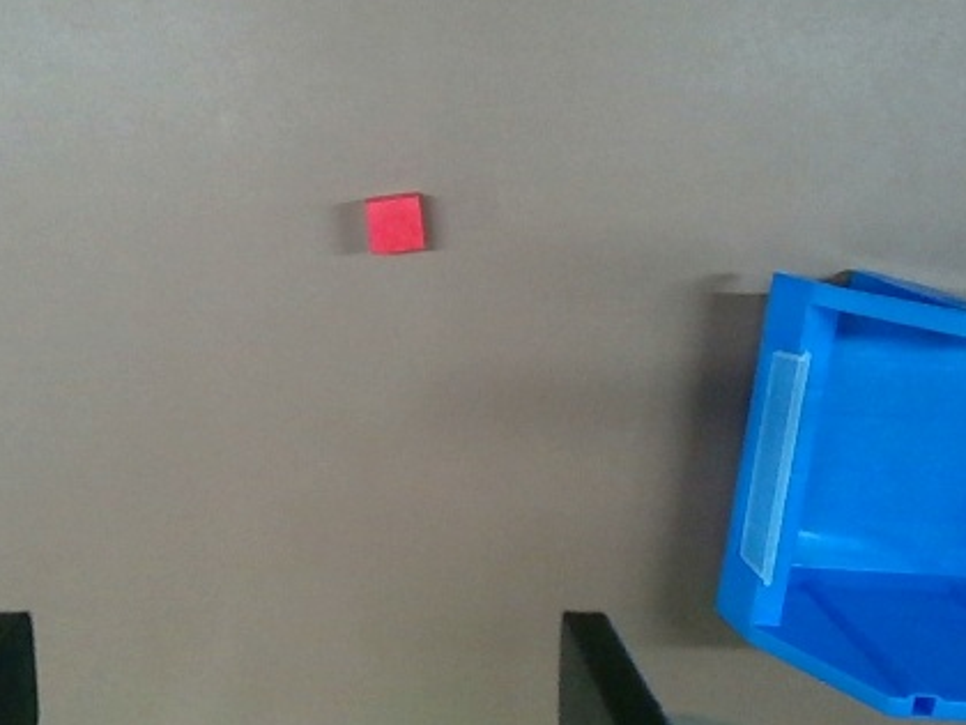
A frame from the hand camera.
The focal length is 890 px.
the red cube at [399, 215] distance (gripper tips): 17.5 inches
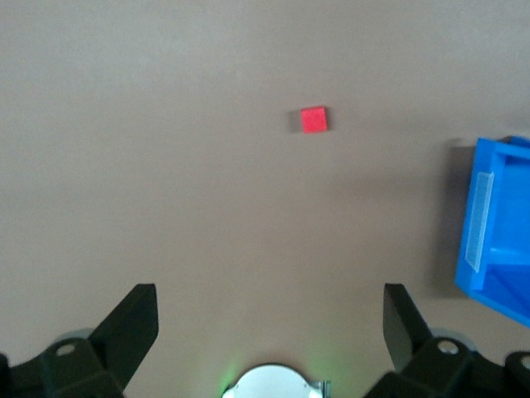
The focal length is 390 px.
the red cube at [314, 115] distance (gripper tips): 17.3 inches
